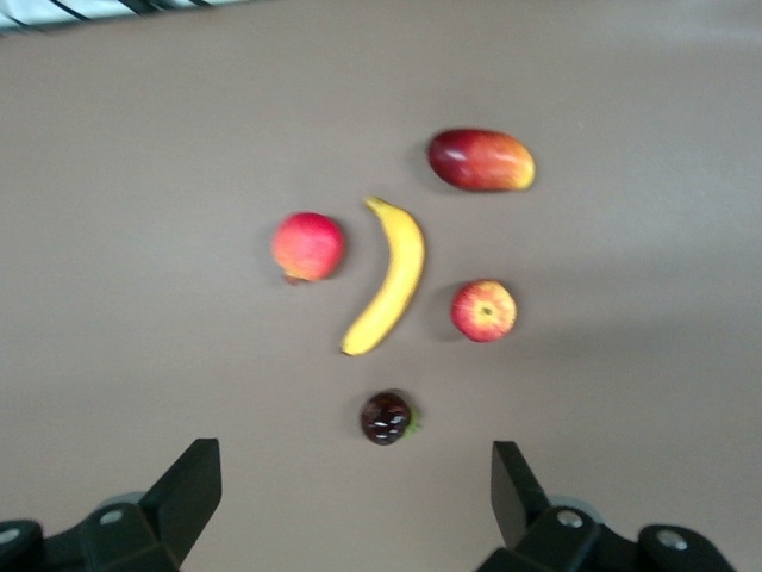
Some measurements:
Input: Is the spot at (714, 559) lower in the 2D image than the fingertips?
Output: Yes.
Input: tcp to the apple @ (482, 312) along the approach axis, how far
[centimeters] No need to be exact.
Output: 34 centimeters.
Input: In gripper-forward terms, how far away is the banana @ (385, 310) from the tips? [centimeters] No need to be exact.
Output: 37 centimeters.
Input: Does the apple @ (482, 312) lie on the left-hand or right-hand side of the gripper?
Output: Right.
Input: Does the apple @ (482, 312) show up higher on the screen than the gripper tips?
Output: Yes.
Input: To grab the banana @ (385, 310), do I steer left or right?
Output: Right.
